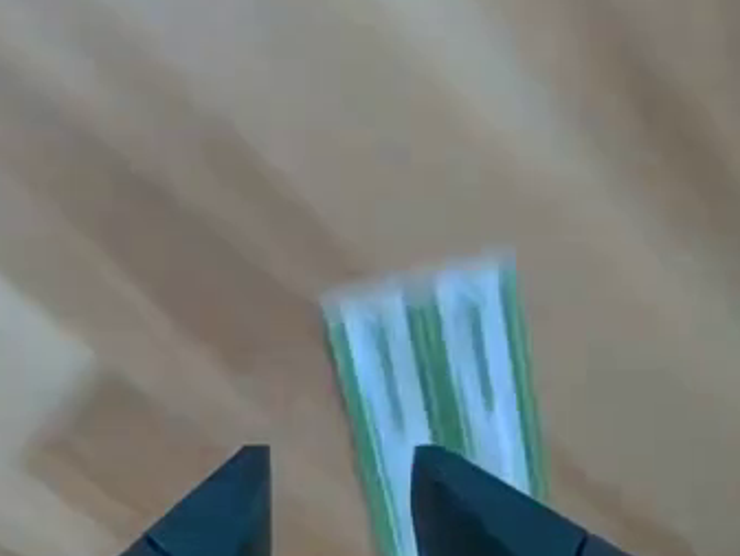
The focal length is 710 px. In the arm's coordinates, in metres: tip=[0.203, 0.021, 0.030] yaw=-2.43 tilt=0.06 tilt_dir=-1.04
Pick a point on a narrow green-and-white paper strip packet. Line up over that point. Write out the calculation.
Narrow green-and-white paper strip packet: at (429, 341)
Going straight down, the gripper lands at: (332, 374)
Offset right in the picture ≈ 0.021 m
Offset up in the picture ≈ 0.007 m
Picture right, in the arm's axes = (cos(yaw), sin(yaw)) = (cos(-2.43), sin(-2.43)) = (-0.757, -0.653)
Picture up, in the arm's axes = (-sin(yaw), cos(yaw)) = (0.653, -0.757)
Move = offset right × picture right + offset up × picture up = 0.021 × (-0.757, -0.653) + 0.007 × (0.653, -0.757) = (-0.011, -0.019) m
Target = tip + move = (0.203, 0.021) + (-0.011, -0.019) = (0.192, 0.002) m
Distance to move = √((-0.011)² + (-0.019)²) = 0.022 m
Lined up before moving (within 0.02 m)? 0.022 ≥ 0.02, so no
